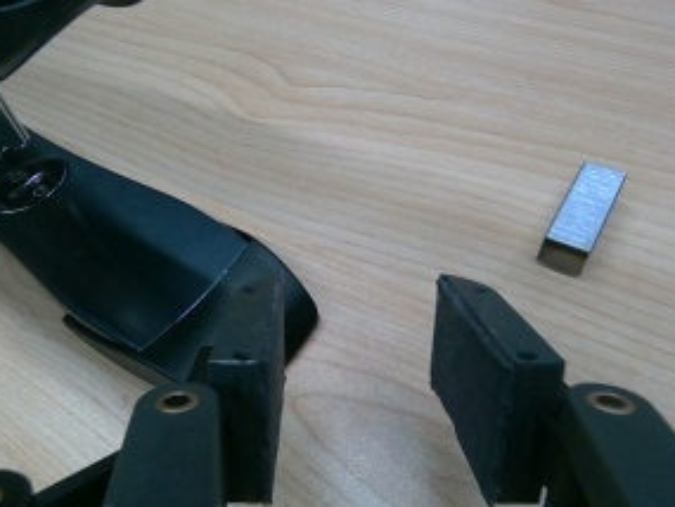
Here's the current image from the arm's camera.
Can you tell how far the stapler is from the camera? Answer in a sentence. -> The stapler lies at roughly 145 millimeters from the camera.
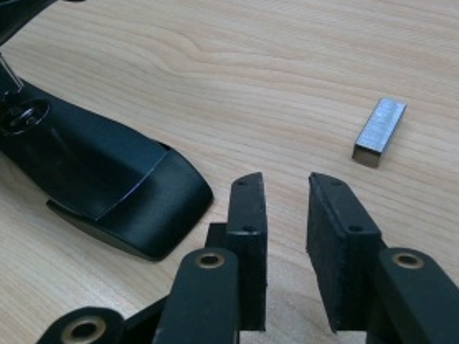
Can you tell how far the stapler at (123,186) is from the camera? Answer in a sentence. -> The stapler at (123,186) lies at roughly 148 millimeters from the camera.
